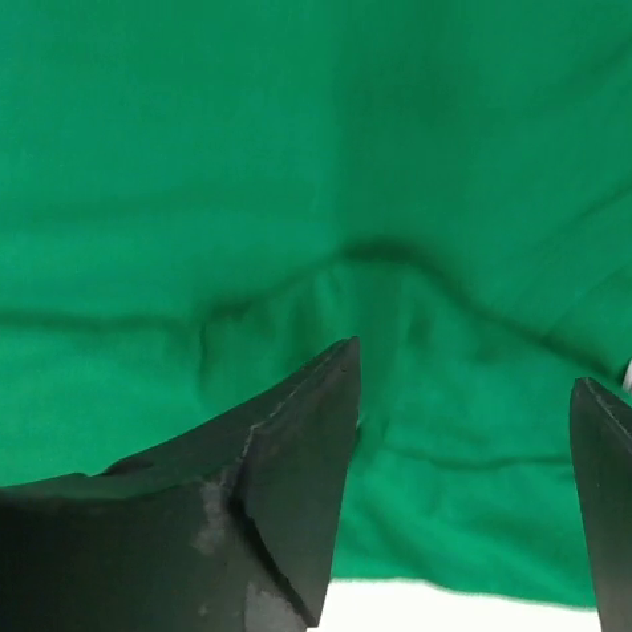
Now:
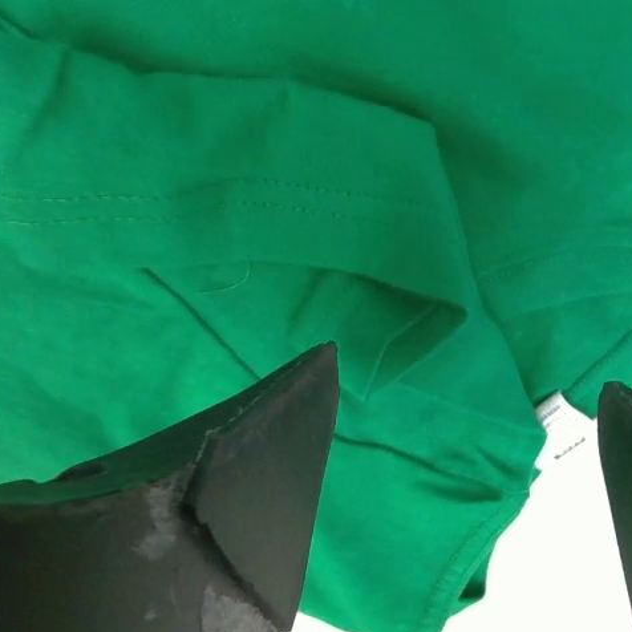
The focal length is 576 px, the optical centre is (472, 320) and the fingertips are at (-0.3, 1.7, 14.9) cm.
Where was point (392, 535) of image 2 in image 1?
[565, 522]
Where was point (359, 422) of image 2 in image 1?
[486, 449]
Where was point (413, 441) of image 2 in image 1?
[538, 446]
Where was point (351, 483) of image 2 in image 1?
[507, 494]
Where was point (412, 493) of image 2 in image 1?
[560, 486]
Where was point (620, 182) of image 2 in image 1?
[565, 186]
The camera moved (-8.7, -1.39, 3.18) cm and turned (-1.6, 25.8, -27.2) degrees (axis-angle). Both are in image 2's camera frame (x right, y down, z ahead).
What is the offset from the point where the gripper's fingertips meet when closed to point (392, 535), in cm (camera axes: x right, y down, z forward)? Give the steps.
In image 1: (565, 522)
Lens distortion: small
Without the rotation = (565, 522) rotated by (1.6, -25.8, 27.2) degrees = (203, 475)
Disparity in x = 203 − 392 = -189 px
Pixels from centre = 203 − 472 = -269 px
Depth = (focal length × move right − pixels from centre × move ahead) / disparity = (576 × (-8.7) − (-269) × 3.18) / (-189) = (-5011.2 − (-855.42)) / (-189) = -4155.78 / (-189) = 22.0 cm
Right of the camera = (x − centre x) × depth / focal length = (392 − 472) × 22.0 / 576 = -3.1 cm
Down from the camera = (y − centre y) × depth / focal length = (535 − 320) × 22.0 / 576 = 8.2 cm
From the fingertips = (right, down, depth) − fingertips = (-3.1, 8.2, 22.0) − (-0.3, 1.7, 14.9) = (-2.8, 6.5, 7.1) cm
Between the fingers? no
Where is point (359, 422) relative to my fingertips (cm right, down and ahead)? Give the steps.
In image 1: (486, 449)
Lens distortion: small
Without the rotation = (486, 449) rotated by (1.6, -25.8, 27.2) degrees = (154, 372)
Disparity in x = 154 − 359 = -205 px
Pixels from centre = 154 − 472 = -318 px
Depth = (focal length × move right − pixels from centre × move ahead) / disparity = (576 × (-8.7) − (-318) × 3.18) / (-205) = (-5011.2 − (-1011.24)) / (-205) = -3999.96 / (-205) = 19.5 cm
Right of the camera = (x − centre x) × depth / focal length = (359 − 472) × 19.5 / 576 = -3.8 cm
Down from the camera = (y − centre y) × depth / focal length = (422 − 320) × 19.5 / 576 = 3.5 cm
From the fingertips = (right, down, depth) − fingertips = (-3.8, 3.5, 19.5) − (-0.3, 1.7, 14.9) = (-3.5, 1.8, 4.6) cm
Between the fingers? no
